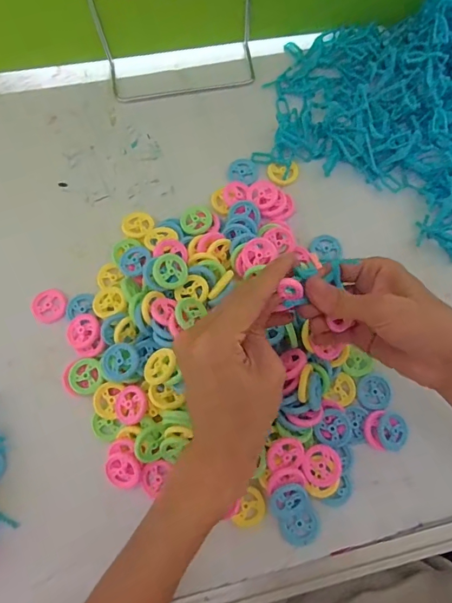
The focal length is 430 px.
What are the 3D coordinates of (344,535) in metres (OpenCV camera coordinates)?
(0.091, 0.179, 0.334)

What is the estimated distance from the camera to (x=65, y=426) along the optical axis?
1.354 ft

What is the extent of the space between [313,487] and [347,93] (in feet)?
1.208

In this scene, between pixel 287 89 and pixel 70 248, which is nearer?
pixel 70 248

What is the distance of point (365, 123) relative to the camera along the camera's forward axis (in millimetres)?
398

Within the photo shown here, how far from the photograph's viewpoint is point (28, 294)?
0.406 metres

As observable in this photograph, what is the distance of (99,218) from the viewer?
41.2 centimetres

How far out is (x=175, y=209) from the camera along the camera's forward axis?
1.338 ft

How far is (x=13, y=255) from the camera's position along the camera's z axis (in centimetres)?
41.0

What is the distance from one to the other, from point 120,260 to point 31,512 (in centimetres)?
22.3

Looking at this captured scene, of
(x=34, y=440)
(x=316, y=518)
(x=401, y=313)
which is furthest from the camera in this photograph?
(x=34, y=440)

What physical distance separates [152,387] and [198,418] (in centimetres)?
7.6

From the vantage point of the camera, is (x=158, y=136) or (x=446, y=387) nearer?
(x=446, y=387)

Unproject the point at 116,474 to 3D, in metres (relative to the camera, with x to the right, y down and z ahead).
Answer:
(-0.086, 0.135, 0.341)

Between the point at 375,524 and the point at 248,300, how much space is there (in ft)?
0.703

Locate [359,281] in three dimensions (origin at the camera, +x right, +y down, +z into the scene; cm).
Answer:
(9.8, -1.5, 31.4)

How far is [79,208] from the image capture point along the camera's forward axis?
415mm

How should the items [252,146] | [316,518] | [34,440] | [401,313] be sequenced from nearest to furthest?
1. [401,313]
2. [316,518]
3. [34,440]
4. [252,146]

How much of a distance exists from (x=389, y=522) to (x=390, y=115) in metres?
0.365

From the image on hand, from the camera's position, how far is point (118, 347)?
0.351m

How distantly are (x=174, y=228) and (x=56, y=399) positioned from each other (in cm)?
19.5

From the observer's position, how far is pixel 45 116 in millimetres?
442

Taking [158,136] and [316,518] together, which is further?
[158,136]
